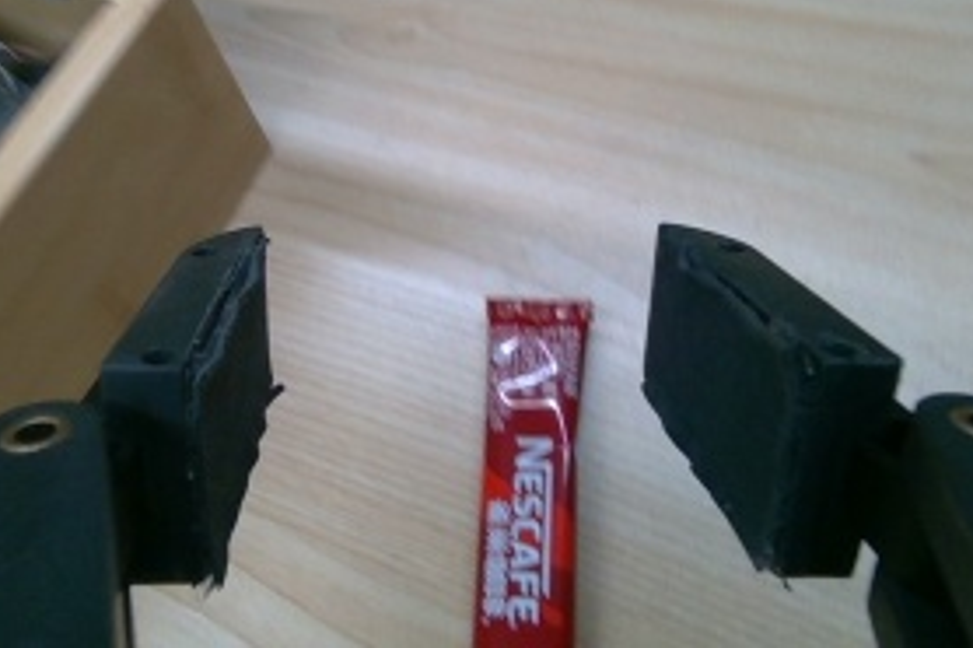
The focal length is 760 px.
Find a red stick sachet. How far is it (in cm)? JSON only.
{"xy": [537, 327], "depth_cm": 19.2}
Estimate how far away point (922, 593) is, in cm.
6.4
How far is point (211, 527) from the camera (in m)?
0.073
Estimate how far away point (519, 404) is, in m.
0.182
